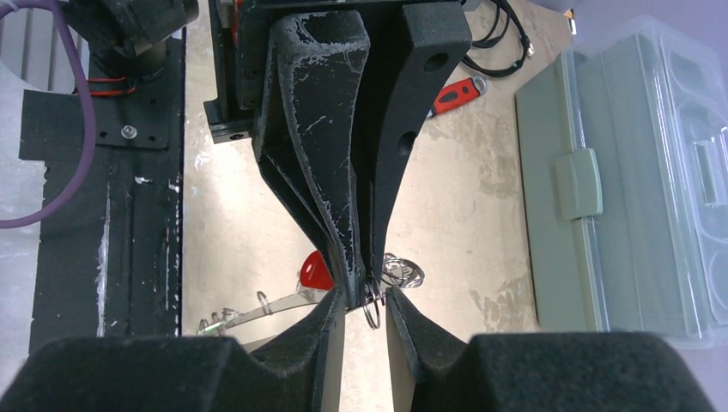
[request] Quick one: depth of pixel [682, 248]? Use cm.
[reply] about 41.3cm
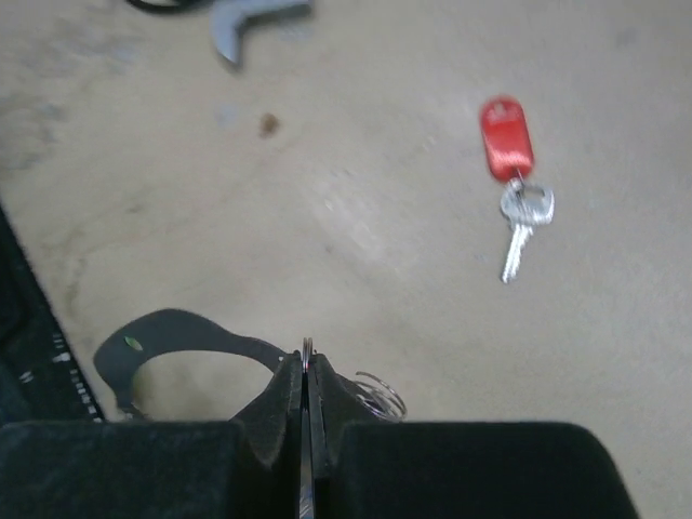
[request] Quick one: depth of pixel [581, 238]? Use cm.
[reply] about 24.8cm
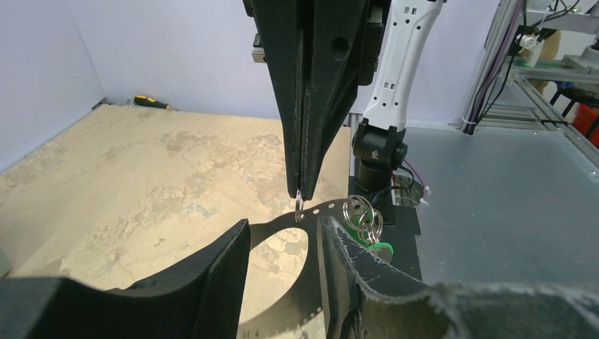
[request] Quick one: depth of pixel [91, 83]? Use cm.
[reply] about 85.7cm
